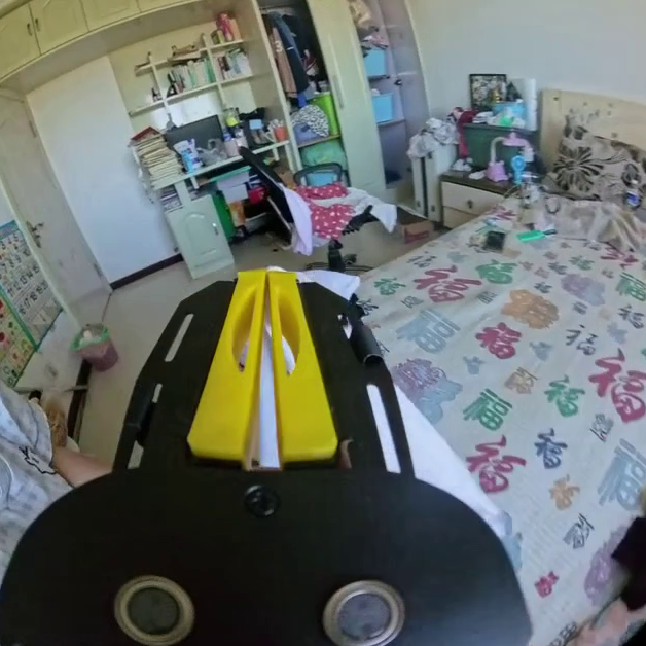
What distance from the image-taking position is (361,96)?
1.956m

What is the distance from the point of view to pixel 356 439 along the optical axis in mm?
67

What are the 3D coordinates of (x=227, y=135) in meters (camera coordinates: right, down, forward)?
(-0.709, -1.485, 1.892)

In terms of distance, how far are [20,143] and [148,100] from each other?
1.128 metres

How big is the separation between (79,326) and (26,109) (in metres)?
1.967

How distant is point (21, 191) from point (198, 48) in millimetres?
1780

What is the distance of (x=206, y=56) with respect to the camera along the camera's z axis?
5.162ft

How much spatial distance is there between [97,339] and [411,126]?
10.238ft

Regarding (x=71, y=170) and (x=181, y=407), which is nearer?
(x=181, y=407)

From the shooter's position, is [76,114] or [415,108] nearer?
[76,114]

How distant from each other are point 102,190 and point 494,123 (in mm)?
3045

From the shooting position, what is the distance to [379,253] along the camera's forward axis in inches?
82.58

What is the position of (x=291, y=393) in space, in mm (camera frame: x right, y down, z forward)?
(-8, 18, 74)

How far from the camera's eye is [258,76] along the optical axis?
1.772 m

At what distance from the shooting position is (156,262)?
245.7cm

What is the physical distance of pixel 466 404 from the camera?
599 millimetres

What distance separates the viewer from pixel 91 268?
2008 millimetres

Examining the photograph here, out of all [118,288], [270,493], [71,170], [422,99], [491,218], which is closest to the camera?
[270,493]

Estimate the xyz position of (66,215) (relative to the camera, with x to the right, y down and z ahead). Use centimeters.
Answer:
(-211.4, -84.5, 165.6)

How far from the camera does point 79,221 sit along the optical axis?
184.9 cm

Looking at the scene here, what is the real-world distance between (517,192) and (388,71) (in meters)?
1.788

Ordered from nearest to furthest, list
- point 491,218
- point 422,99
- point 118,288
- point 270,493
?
point 270,493 < point 491,218 < point 422,99 < point 118,288

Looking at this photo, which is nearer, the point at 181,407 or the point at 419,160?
the point at 181,407
